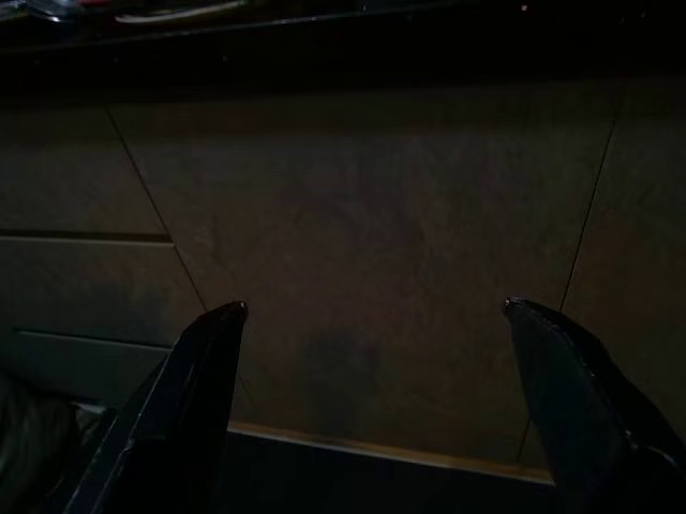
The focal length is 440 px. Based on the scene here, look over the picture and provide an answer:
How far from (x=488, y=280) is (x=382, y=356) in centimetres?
20.8

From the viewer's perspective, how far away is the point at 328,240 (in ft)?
1.655

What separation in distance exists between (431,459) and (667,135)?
2.224ft

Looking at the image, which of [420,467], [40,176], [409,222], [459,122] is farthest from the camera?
[420,467]

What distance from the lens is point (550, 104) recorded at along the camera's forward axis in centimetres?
35.3

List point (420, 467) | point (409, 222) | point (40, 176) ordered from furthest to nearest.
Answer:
1. point (420, 467)
2. point (40, 176)
3. point (409, 222)

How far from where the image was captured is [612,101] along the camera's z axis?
34.1 centimetres

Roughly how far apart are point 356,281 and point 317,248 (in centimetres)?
6.4

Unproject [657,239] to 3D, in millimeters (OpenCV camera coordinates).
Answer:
(299, -8, 406)

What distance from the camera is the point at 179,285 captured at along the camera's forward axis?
2.069 feet

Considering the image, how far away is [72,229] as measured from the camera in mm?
608

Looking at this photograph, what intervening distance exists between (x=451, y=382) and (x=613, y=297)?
25.3cm

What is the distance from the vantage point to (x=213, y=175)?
0.485 meters

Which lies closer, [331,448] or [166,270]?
[166,270]

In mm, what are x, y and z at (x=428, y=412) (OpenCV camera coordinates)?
(139, 264, 691)

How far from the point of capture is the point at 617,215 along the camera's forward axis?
401 mm

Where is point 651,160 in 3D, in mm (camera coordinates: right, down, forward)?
(261, -74, 363)

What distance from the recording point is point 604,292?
1.505ft

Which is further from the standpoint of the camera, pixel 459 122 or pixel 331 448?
pixel 331 448

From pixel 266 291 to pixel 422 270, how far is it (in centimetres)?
21.9

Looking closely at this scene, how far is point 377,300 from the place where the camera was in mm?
549

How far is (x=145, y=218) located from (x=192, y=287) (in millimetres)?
122

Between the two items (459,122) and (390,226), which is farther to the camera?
(390,226)
